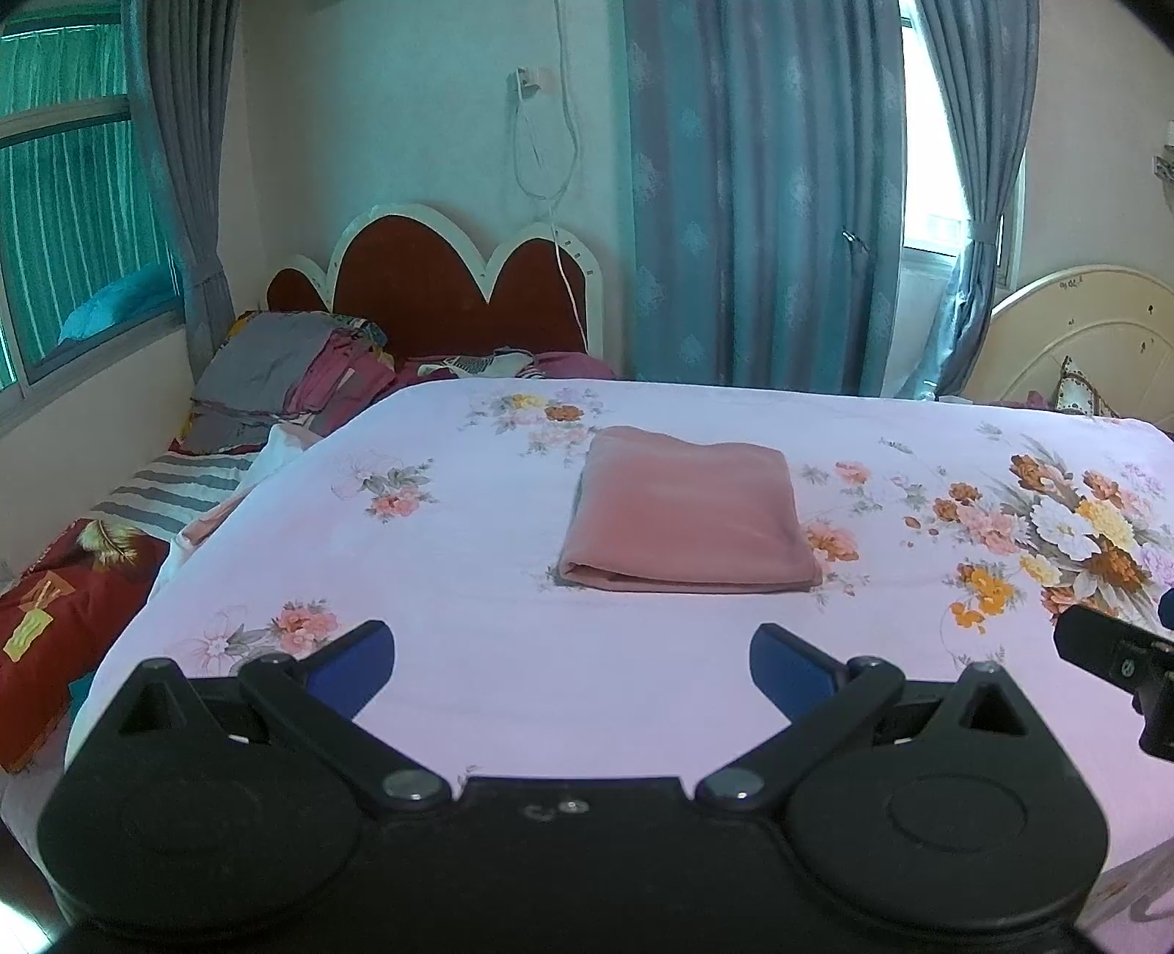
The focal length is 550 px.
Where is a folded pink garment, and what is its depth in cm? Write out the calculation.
Location: (690, 509)
Edge pixels: (573, 507), (796, 515)
Size in pixels = √((796 − 573)² + (515 − 507)²) = 223 px
Actual size ≈ 23.4 cm
Depth = focal length × actual size / size in pixels = 550 × 23.4 / 223 = 57.7 cm
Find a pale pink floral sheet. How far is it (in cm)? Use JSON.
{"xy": [456, 587], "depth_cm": 50.6}
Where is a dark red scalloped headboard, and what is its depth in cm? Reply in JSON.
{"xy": [439, 282], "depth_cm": 177.9}
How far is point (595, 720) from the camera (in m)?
0.380
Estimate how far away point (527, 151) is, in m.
1.544
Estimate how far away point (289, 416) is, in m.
1.484
